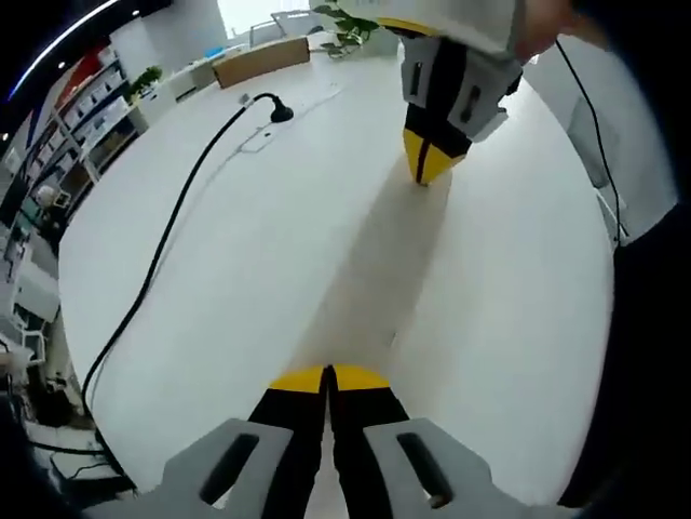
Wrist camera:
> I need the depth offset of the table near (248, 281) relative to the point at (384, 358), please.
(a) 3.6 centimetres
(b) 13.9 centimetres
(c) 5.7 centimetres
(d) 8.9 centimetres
(a)
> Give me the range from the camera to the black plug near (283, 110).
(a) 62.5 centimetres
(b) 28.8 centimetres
(b)
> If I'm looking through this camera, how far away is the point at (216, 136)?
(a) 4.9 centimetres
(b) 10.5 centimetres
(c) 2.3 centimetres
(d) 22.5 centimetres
(d)
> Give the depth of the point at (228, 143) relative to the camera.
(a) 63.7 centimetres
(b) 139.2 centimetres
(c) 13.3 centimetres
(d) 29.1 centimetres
(d)
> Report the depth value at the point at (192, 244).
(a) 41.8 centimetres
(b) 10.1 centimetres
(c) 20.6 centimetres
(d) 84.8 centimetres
(c)
